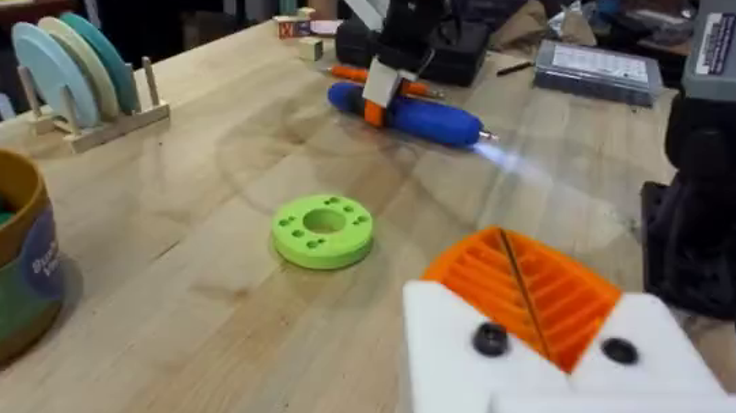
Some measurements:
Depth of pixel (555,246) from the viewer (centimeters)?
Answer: Approx. 46.2 centimeters
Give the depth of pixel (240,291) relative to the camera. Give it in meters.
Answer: Approx. 0.387 meters
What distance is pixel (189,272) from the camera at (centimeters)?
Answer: Approx. 40.0 centimeters
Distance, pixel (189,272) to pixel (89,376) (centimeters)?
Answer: Approx. 10.6 centimeters
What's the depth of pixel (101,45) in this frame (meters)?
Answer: Approx. 0.539 meters
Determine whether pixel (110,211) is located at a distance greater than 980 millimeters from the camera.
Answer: No
